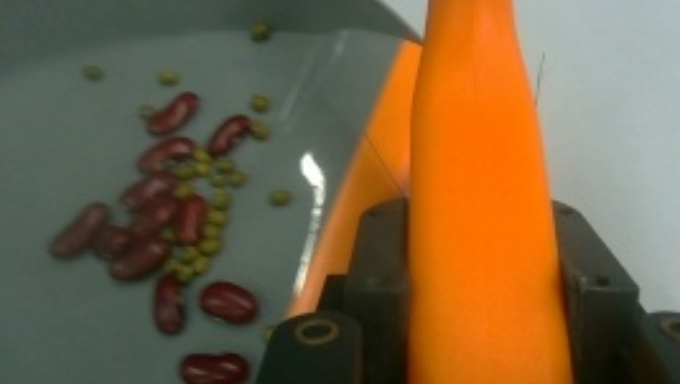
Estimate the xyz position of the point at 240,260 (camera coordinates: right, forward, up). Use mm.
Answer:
(-26, 153, -19)

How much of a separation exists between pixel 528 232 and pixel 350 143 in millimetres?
92

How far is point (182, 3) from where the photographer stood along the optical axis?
0.621ft

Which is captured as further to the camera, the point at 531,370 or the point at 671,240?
the point at 671,240

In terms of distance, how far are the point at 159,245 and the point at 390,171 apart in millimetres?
66

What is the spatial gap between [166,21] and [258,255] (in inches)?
3.46

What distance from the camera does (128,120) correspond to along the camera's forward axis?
0.175m

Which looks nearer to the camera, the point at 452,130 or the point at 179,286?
the point at 452,130

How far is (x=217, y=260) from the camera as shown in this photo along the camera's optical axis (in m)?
0.154

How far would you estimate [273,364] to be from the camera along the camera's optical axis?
0.066 metres

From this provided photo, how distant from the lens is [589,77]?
17.4cm

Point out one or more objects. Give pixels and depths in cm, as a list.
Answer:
- brush handle (485, 100): 9.4 cm
- beans (164, 237): 15.7 cm

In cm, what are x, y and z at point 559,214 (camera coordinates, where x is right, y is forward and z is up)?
(3.9, 9.5, -0.4)

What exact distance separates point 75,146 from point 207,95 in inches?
1.57

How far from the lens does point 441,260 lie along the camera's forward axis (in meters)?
0.081

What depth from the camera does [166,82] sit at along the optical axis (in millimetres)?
181

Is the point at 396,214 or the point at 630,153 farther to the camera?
the point at 630,153

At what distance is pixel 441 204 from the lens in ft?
0.284
